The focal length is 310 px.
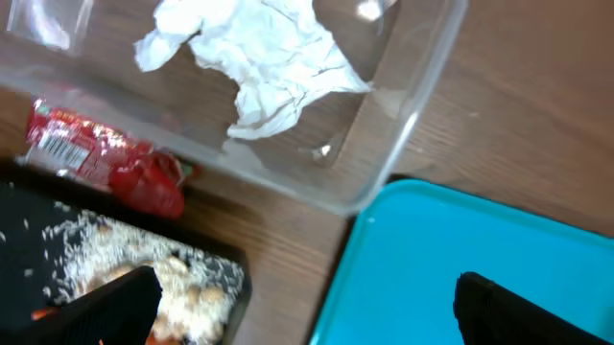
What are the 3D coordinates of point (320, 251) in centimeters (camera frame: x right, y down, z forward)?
(1.2, 7.4, 29.6)

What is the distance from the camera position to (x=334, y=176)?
285mm

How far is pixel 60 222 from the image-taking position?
0.273m

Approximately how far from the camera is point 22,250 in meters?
0.275

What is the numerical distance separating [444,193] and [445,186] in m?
0.013

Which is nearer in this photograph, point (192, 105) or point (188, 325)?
point (192, 105)

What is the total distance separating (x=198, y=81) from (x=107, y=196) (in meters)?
0.129

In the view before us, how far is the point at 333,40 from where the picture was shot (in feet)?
0.807

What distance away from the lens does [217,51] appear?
232 mm

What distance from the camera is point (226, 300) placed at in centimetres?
29.4

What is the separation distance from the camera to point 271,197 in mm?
284

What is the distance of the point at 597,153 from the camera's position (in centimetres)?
29.6

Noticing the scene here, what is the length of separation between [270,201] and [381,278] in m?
0.131

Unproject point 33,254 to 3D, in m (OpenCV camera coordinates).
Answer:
(-0.246, 0.073, 0.276)

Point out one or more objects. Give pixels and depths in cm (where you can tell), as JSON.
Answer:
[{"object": "clear tub", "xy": [413, 115]}, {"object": "black tray", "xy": [29, 205], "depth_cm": 27.0}, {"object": "red snack wrapper", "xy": [106, 166], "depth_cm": 25.2}]

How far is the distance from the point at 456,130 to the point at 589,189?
15.1cm

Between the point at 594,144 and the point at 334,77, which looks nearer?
the point at 334,77

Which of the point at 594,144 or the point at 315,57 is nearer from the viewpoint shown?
the point at 315,57
